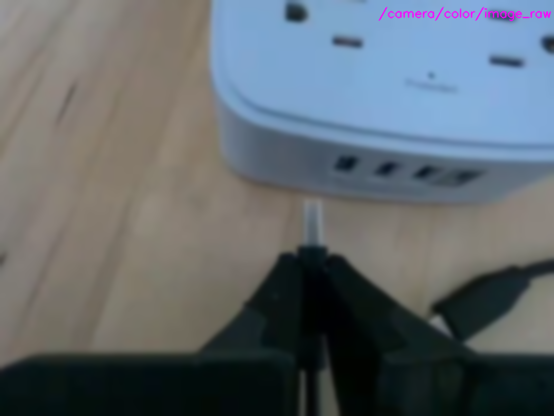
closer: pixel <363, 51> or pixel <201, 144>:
pixel <363, 51>
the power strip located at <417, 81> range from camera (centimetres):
8
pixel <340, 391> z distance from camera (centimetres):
8
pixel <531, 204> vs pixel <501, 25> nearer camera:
pixel <501, 25>
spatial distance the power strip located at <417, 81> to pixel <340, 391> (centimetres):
6
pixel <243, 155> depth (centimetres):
10
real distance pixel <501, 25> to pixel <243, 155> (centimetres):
6
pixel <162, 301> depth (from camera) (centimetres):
11
